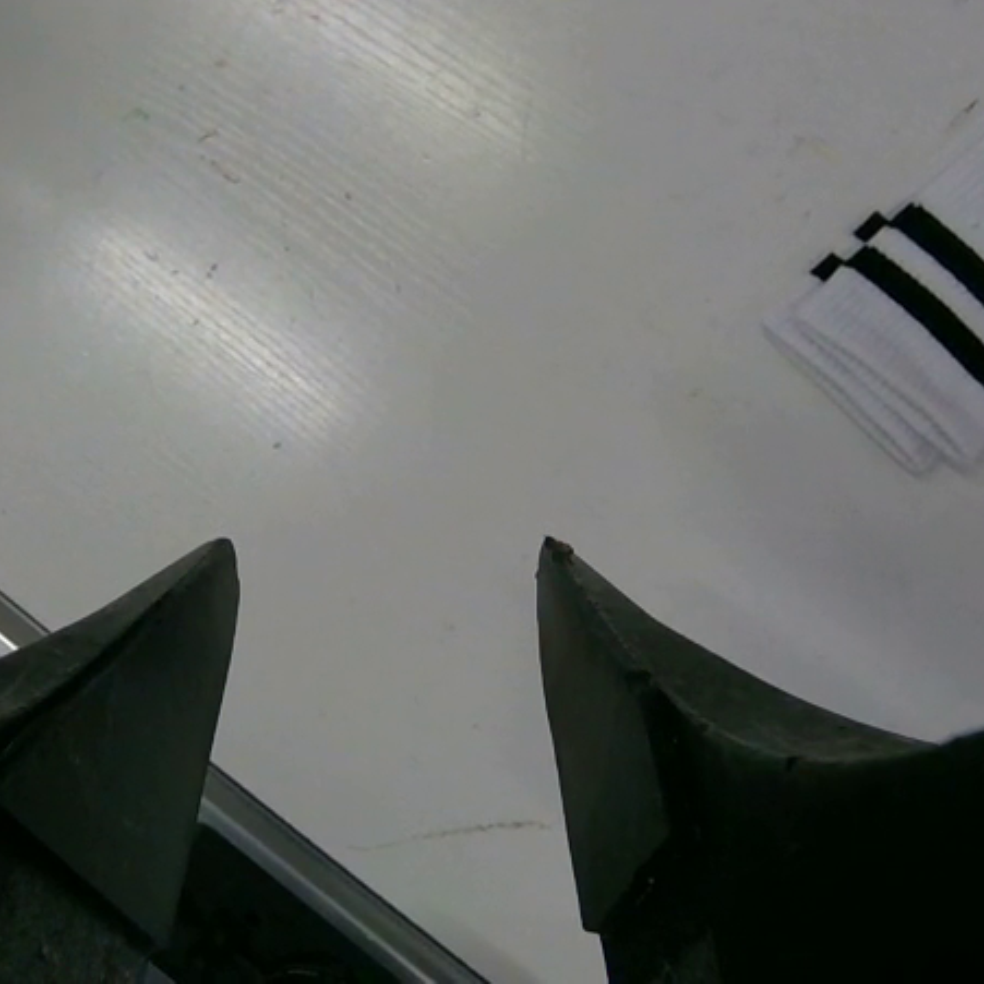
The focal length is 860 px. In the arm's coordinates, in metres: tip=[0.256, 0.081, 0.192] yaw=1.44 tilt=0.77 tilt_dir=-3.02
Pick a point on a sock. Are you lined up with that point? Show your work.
Sock: at (948, 319)
Going straight down, the gripper lands at: (520, 443)
Offset right in the image ≈ 0.141 m
Offset up in the image ≈ 0.046 m
Image right, in the arm's axes = (cos(yaw), sin(yaw)) = (cos(1.44), sin(1.44)) = (0.130, 0.991)
Image up, in the arm's axes = (-sin(yaw), cos(yaw)) = (-0.991, 0.130)
Move = offset right × image right + offset up × image up = 0.141 × (0.130, 0.991) + 0.046 × (-0.991, 0.130) = (-0.027, 0.146) m
New position = tip + move = (0.256, 0.081) + (-0.027, 0.146) = (0.229, 0.227) m
Distance to move = √((-0.027)² + 0.146²) = 0.148 m
Lined up (within 0.02 m)? 0.148 ≥ 0.02, so no
